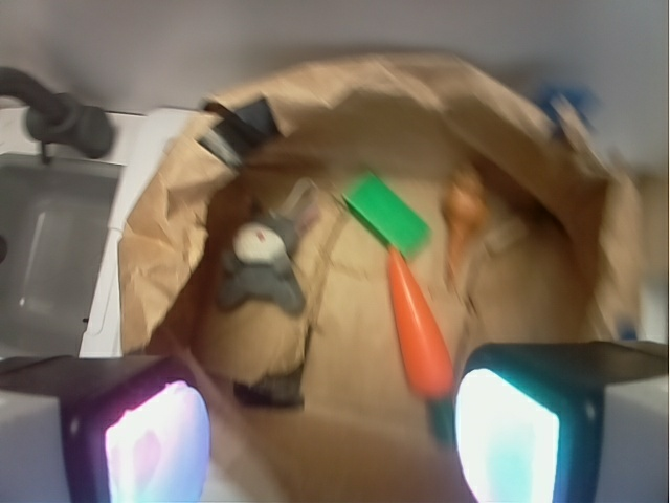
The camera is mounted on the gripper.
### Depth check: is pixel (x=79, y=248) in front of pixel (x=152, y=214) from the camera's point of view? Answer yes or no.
No

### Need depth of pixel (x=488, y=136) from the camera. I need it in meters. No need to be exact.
0.19 m

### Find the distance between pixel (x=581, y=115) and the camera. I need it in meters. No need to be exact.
0.15 m

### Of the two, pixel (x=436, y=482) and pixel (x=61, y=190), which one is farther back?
Pixel (x=61, y=190)

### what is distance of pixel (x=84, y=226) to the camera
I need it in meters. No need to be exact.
0.36 m

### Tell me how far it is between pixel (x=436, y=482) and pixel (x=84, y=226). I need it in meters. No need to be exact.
0.40 m

